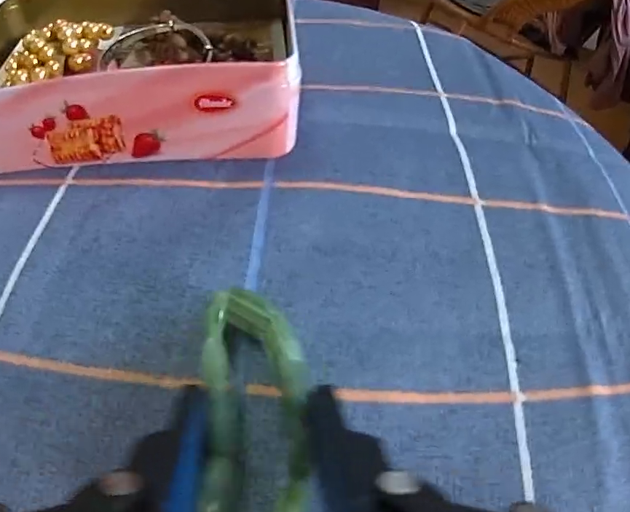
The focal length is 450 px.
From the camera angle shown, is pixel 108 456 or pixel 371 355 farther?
pixel 371 355

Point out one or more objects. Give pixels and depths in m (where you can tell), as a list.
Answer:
- cloth (410, 264): 0.164 m
- green bracelet (254, 446)

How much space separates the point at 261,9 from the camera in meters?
0.27

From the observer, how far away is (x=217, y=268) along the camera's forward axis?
155 millimetres

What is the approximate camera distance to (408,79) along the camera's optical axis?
252mm

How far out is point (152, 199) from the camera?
0.571 ft

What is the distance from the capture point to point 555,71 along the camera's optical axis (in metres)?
1.21

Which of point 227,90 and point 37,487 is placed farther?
point 227,90

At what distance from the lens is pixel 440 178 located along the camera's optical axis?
0.644ft

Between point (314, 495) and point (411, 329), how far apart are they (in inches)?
2.50

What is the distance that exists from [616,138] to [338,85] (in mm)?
1804

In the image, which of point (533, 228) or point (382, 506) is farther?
point (533, 228)

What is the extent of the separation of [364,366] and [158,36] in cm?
22.1

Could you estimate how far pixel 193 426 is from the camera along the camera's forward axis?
94 millimetres

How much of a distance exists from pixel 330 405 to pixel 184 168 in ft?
0.42

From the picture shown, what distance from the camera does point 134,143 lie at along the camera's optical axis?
0.18m

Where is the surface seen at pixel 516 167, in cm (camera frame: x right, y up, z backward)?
(10.2, 4.5, -20.7)

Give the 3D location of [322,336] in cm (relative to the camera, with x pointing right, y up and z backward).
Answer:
(0.3, -2.6, -14.2)
